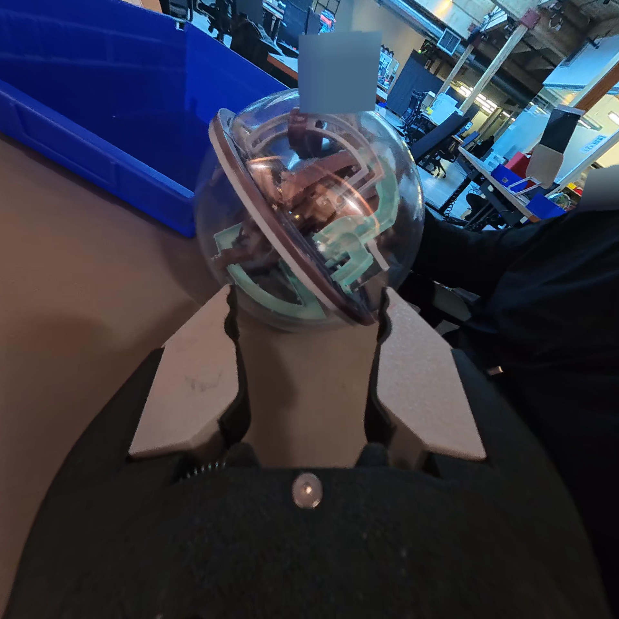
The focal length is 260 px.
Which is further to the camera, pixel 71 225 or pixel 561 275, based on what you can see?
pixel 561 275

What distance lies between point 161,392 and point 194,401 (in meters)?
0.01

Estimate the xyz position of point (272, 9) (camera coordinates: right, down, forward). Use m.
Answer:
(-0.610, -4.952, 4.291)

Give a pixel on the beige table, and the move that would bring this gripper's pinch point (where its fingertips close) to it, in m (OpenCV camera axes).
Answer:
(67,301), offset (-0.153, 0.010, 0.012)

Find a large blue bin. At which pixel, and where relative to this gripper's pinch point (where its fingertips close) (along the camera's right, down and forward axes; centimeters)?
(100, 117), offset (-24.2, -20.8, 14.9)

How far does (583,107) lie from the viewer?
10.198ft

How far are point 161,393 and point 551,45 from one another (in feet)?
27.16

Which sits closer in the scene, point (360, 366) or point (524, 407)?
point (360, 366)

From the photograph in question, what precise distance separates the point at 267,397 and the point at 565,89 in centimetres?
782.2

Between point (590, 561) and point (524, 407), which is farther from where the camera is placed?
point (524, 407)

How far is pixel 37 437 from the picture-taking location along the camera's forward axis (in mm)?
122

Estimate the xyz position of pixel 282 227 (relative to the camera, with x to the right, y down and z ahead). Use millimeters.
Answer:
(-11, -34, 108)

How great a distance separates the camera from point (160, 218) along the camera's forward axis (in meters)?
0.23

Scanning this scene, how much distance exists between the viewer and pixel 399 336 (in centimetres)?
9.5

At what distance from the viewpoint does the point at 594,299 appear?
0.888 ft

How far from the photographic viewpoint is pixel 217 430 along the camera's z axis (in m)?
0.07

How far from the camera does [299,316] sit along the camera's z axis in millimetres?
143

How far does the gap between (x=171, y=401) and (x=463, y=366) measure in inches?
3.44

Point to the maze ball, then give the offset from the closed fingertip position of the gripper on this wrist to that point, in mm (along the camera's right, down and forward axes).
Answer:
(308, 214), offset (0, -30, -28)

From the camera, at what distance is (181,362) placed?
0.08 meters
